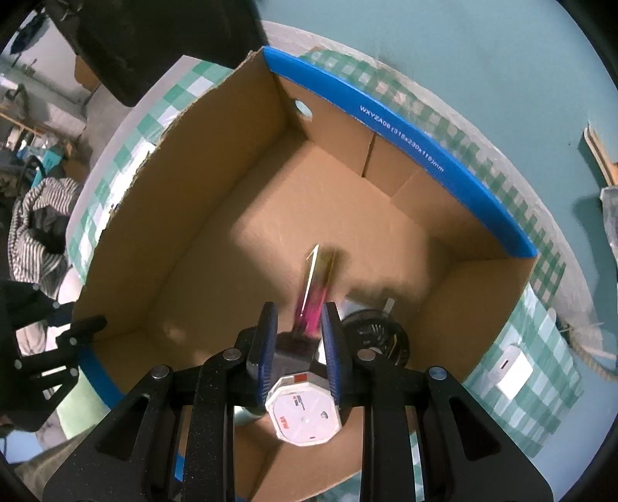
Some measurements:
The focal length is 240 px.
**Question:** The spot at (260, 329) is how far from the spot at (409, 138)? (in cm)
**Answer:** About 12.2 centimetres.

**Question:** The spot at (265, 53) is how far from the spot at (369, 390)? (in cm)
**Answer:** About 19.2 centimetres.

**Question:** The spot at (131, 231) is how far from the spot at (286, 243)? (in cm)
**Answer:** About 13.5 centimetres.

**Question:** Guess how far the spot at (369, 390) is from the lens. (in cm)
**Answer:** Approximately 6.4 centimetres.

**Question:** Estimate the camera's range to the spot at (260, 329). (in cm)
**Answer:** I'd estimate 9.1 centimetres.

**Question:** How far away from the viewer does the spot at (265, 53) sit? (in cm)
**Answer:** Its depth is about 12.0 centimetres.

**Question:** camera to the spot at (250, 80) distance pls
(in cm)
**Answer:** Depth: 13.6 centimetres.

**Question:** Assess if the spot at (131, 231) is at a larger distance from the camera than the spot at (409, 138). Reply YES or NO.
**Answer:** YES

